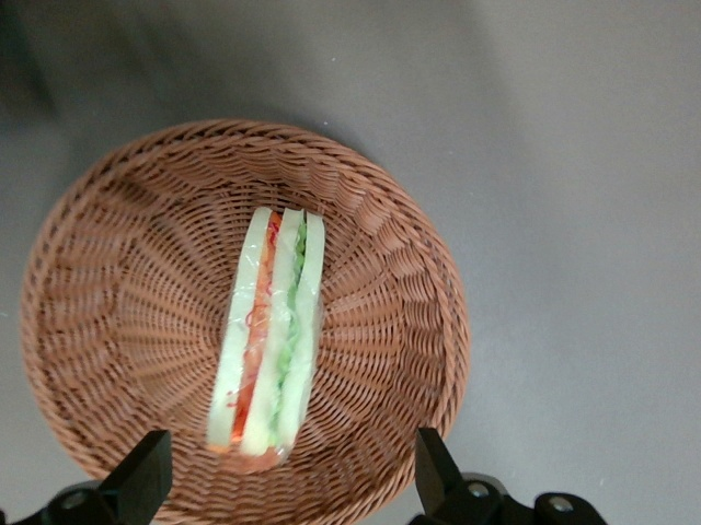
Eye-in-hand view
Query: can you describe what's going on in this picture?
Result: a round brown woven basket sits on a plain grey surface, with a wrapped white-bread sandwich lying inside it. two black gripper fingers poke in from the bottom edge of the view.
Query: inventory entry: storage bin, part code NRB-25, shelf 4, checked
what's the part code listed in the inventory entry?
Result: the part code is NRB-25.
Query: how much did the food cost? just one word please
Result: unknown
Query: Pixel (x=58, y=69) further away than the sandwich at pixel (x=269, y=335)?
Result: Yes
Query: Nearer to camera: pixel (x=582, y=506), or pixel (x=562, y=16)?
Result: pixel (x=582, y=506)
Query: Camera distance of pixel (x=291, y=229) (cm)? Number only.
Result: 25.6
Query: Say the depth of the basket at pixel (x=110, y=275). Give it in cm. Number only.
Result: 28.5
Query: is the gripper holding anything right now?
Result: no, there's nothing between its fingers.
